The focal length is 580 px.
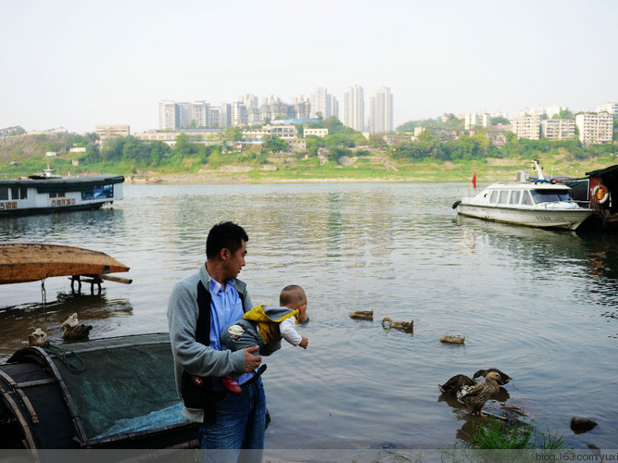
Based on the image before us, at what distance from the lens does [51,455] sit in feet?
16.4

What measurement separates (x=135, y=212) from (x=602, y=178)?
3978 centimetres

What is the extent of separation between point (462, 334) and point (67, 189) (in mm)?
49261

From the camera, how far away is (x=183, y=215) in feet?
159

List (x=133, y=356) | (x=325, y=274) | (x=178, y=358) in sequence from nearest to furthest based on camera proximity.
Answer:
(x=178, y=358) → (x=133, y=356) → (x=325, y=274)

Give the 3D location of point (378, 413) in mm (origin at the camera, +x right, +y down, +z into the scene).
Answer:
(901, 2358, 7429)

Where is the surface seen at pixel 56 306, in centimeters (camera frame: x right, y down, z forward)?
(-630, 187, 1455)

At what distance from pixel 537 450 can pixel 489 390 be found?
4.75 feet

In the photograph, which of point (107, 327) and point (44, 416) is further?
point (107, 327)

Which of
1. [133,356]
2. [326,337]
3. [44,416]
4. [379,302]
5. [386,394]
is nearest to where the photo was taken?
[44,416]

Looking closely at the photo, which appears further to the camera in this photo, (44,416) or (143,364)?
(143,364)

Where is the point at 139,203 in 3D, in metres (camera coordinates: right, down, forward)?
(-20.96, -3.49, 71.74)

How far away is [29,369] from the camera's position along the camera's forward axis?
5569 mm

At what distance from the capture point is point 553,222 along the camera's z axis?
1216 inches

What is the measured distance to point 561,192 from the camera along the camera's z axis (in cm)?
3184

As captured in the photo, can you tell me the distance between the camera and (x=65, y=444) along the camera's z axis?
16.9 ft

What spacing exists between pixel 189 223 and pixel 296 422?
3384 cm

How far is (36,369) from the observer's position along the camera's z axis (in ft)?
18.3

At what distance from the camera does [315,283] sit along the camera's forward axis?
17000mm

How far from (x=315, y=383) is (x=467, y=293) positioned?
8.24 m

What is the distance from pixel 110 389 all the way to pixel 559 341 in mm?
8340

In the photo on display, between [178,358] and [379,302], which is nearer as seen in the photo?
[178,358]

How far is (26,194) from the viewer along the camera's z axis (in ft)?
159
